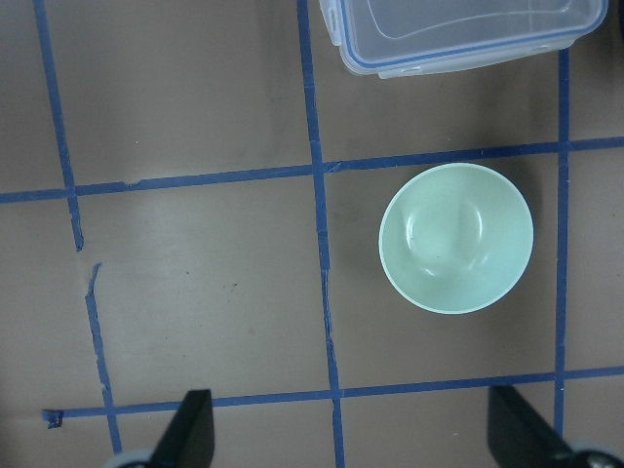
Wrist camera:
Give the vertical distance between the gripper's pointing direction and the green bowl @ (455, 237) in the hand-mounted camera view. (Unit: centimeters) Digits only. Use signs: + is up.
2.2
how much further forward from the gripper tips to the green bowl
(Unit: centimeters) Digits only.
29.5
Would you need to slide right to line up with the green bowl? Return a boolean.
true
